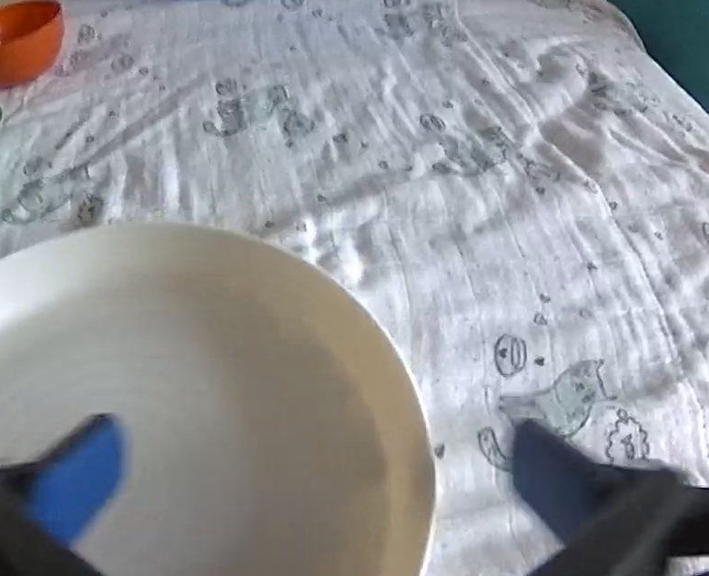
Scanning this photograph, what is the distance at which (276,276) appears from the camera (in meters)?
0.193

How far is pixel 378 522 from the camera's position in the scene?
0.495 ft

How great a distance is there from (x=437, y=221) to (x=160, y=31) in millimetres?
234

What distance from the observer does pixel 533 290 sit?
9.17 inches

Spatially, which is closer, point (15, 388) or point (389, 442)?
point (389, 442)

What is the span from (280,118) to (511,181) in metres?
0.113

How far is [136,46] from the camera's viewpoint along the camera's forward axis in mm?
372

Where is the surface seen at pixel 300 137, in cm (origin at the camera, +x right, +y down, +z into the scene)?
(-2.4, -6.8, 30.0)

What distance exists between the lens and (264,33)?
37.5 centimetres

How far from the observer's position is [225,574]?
5.95 inches

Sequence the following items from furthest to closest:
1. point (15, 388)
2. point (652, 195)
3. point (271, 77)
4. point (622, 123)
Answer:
point (271, 77), point (622, 123), point (652, 195), point (15, 388)

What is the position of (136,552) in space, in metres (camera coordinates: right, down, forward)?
(-0.054, 0.067, 0.155)

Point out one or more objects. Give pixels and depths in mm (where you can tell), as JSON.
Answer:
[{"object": "large white plate", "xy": [161, 390], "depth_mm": 184}, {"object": "orange bowl", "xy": [11, 40]}, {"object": "bed", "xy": [469, 172], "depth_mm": 278}]

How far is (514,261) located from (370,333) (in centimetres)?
9.0

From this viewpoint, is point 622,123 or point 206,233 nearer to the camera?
point 206,233

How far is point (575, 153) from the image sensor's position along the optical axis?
0.942ft

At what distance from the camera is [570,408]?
7.86 inches

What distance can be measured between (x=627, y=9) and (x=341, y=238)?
353 millimetres
